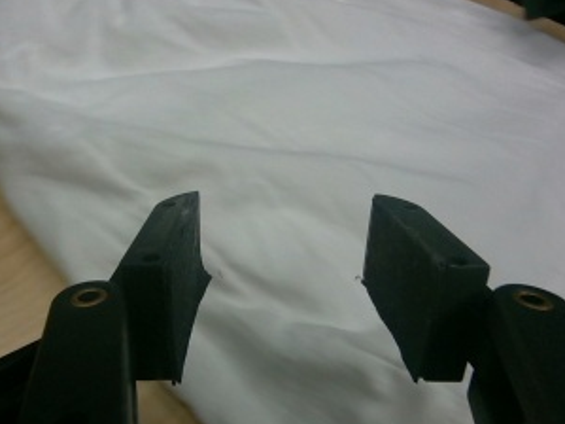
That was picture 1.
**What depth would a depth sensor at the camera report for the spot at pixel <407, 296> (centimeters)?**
roughly 8.7 cm

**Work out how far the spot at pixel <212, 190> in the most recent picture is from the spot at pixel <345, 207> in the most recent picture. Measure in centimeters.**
roughly 8.0 cm

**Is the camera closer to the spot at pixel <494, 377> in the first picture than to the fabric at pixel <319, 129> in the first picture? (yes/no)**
yes

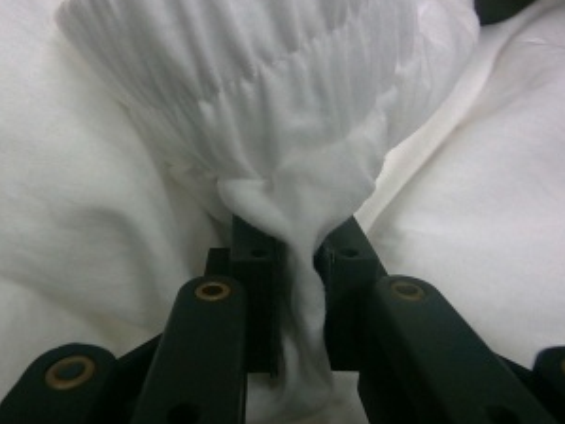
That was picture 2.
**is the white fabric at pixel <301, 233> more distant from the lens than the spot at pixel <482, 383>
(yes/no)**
yes

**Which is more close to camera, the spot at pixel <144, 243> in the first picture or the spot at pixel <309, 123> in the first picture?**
the spot at pixel <144, 243> in the first picture

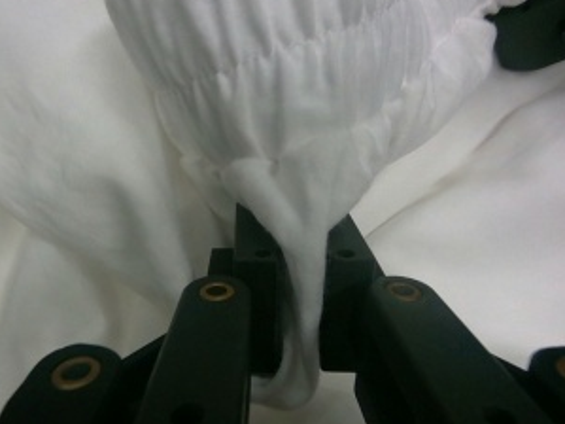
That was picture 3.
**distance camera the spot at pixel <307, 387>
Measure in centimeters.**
roughly 8.6 cm

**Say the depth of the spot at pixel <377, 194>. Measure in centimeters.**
roughly 14.6 cm

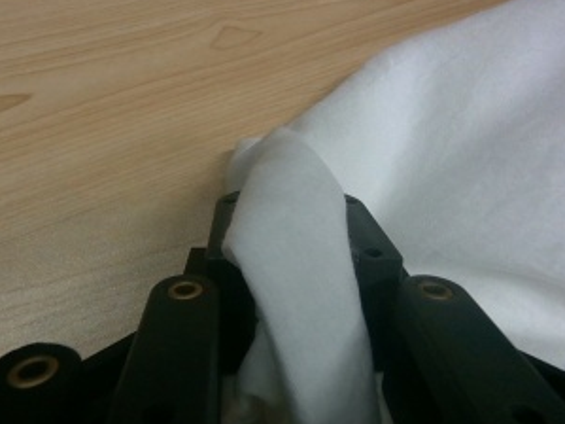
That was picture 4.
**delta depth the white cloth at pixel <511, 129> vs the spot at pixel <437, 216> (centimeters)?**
roughly 3.0 cm

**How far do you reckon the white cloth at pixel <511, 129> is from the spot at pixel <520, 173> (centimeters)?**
roughly 2.2 cm

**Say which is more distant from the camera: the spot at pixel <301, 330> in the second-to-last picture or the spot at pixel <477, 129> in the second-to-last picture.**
the spot at pixel <477, 129> in the second-to-last picture

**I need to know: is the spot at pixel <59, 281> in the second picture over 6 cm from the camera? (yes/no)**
yes

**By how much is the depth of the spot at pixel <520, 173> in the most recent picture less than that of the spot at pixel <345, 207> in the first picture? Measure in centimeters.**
11.8 cm

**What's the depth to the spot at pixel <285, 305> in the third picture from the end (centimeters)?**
roughly 8.3 cm

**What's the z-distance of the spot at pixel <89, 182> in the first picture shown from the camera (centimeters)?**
roughly 23.0 cm

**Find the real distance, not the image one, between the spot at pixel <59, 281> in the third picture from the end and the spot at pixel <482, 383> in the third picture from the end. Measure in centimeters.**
roughly 9.5 cm

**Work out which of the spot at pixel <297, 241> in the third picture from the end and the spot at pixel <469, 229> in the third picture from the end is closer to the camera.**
the spot at pixel <297, 241> in the third picture from the end

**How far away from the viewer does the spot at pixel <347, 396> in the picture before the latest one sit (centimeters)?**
roughly 10.8 cm

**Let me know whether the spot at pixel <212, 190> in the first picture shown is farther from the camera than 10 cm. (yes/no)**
yes

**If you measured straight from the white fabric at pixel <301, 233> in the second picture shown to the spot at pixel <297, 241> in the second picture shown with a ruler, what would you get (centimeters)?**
roughly 0.2 cm

